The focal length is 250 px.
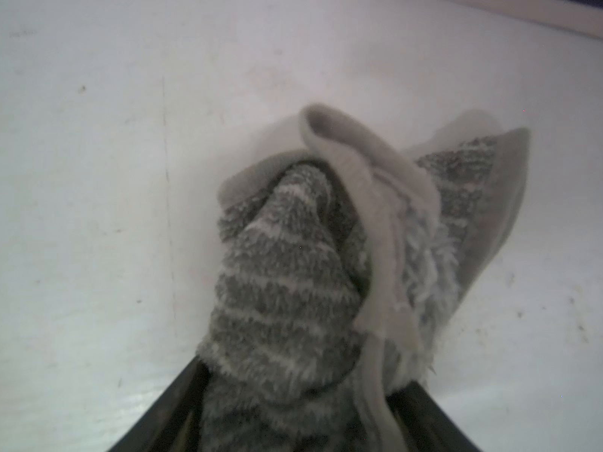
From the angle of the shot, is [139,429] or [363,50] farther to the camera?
[363,50]

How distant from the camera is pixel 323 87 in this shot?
0.285ft

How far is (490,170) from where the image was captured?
0.095 meters

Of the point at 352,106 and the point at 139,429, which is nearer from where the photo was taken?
the point at 139,429

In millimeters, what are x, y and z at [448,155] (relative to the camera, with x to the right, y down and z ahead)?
(51, -23, 93)

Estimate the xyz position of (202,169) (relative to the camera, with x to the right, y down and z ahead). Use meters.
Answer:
(-0.034, -0.018, 0.084)

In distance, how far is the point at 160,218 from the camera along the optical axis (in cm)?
8.3

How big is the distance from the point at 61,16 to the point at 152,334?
0.100 m

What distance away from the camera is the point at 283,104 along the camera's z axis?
8.5cm

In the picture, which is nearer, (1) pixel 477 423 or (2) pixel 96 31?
(2) pixel 96 31

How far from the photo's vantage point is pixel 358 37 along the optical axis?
0.285ft

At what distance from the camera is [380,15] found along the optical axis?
3.44 inches

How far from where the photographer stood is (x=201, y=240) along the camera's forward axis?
85 millimetres

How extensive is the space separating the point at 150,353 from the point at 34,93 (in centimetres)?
8.8

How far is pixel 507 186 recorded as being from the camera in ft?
0.312

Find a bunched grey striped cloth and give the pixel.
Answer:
[288, 273]

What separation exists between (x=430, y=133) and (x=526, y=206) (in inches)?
1.78
